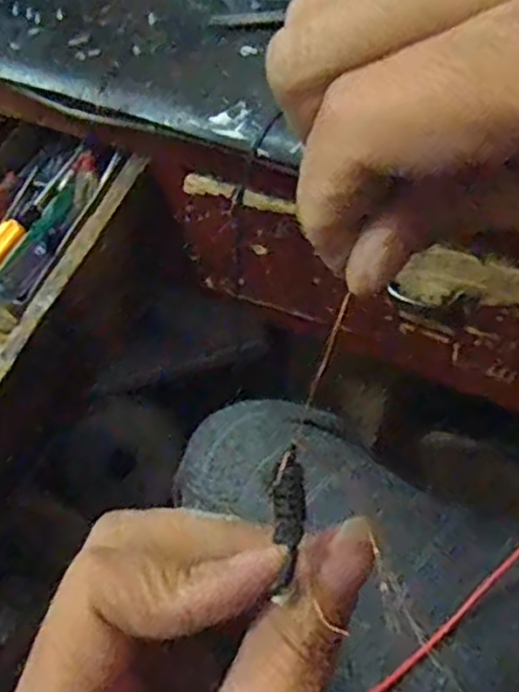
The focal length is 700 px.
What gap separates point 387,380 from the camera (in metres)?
0.44

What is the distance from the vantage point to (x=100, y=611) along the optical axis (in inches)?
6.07

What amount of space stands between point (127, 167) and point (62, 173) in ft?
0.23

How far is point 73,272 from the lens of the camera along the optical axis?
0.50m

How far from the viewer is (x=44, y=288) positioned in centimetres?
49.3

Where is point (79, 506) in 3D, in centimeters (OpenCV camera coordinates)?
(-12.5, 11.0, 49.2)

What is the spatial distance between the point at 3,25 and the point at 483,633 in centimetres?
54.9

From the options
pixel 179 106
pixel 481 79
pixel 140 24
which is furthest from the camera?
pixel 140 24

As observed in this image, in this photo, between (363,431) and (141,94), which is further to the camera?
(141,94)

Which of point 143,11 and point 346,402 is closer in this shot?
point 346,402

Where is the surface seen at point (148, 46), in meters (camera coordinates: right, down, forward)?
(-0.084, -0.226, 0.507)

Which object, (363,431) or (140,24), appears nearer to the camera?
(363,431)

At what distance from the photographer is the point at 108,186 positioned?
20.93 inches

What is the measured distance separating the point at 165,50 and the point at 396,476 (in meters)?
0.34

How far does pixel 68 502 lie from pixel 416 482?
0.23 m

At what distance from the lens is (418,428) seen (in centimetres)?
43.1

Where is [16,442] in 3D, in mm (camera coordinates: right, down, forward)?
(-167, 65, 480)

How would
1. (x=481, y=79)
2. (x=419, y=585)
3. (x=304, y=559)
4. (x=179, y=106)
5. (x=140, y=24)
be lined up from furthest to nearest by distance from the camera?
(x=140, y=24) > (x=179, y=106) > (x=419, y=585) > (x=304, y=559) > (x=481, y=79)

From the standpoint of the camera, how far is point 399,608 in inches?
16.60

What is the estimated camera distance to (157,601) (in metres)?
0.16

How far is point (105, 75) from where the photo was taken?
49.1 cm

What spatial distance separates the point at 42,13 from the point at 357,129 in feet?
1.72

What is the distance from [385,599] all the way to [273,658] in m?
0.28
